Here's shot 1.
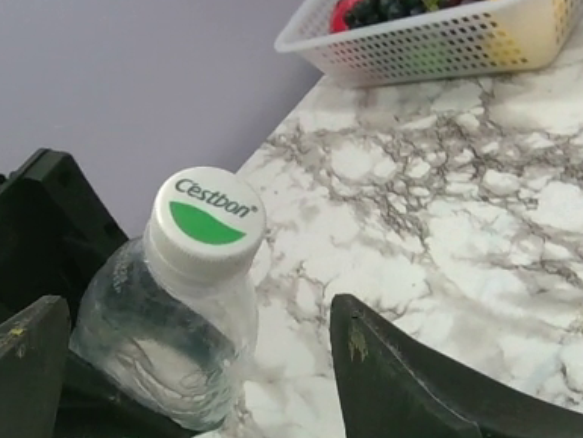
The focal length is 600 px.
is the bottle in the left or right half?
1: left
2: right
1
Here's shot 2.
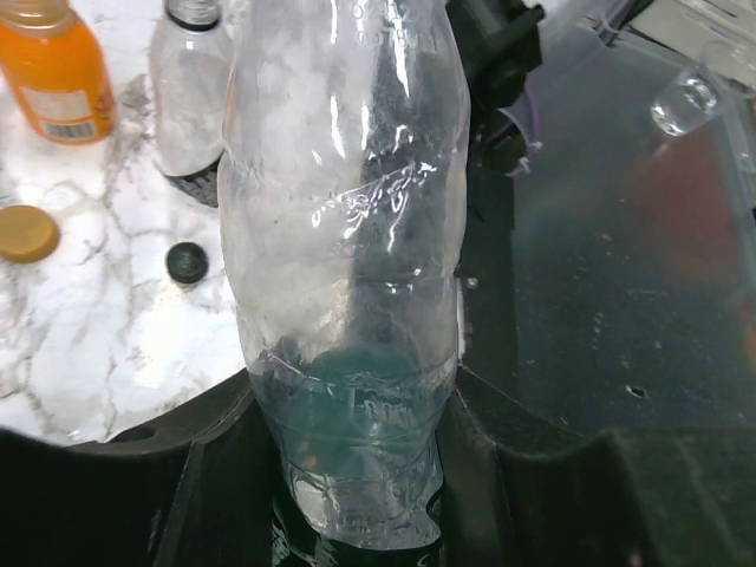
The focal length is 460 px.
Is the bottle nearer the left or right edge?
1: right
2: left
2
